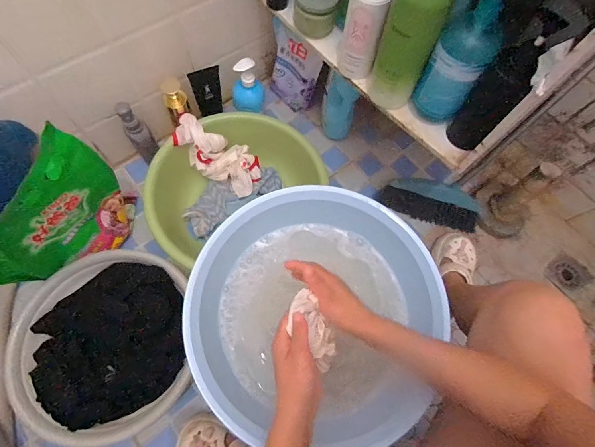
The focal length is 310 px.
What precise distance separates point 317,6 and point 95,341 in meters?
0.80

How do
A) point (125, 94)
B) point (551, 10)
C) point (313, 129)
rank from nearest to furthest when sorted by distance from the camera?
point (551, 10), point (125, 94), point (313, 129)

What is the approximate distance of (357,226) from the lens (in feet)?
1.96

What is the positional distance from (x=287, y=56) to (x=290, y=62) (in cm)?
1.8

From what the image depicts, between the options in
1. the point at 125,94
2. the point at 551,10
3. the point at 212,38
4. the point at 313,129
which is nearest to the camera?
the point at 551,10

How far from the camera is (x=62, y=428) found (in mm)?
563

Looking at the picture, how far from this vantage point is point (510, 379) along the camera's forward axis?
1.072 feet

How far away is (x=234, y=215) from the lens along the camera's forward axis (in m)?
0.51

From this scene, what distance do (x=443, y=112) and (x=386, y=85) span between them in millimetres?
107

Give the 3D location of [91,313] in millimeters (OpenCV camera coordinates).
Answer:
(-436, 192, 660)

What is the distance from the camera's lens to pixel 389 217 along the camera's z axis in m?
0.53

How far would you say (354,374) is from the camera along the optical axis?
1.855ft

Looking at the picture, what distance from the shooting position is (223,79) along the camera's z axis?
89.3 centimetres

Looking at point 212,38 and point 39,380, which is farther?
point 212,38

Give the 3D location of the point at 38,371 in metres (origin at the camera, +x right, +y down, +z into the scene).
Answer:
(-0.505, 0.288, 0.606)

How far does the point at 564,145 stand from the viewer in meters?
0.82

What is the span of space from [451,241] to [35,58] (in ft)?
3.22

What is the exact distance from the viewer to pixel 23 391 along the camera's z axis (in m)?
0.58

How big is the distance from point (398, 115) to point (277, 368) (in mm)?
472

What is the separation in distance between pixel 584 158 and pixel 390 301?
69.7 centimetres

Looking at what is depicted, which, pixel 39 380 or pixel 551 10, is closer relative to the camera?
pixel 551 10

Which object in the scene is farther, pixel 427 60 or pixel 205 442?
pixel 205 442

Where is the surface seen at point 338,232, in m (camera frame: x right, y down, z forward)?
(0.080, 0.018, 0.601)
